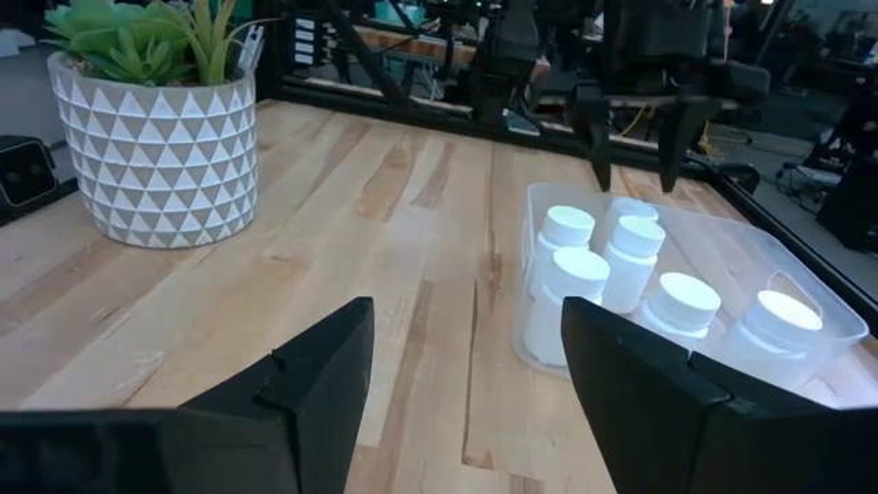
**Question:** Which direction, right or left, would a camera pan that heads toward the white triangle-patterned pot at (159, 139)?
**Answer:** Left.

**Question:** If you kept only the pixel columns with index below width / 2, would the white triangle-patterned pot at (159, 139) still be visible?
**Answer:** Yes.

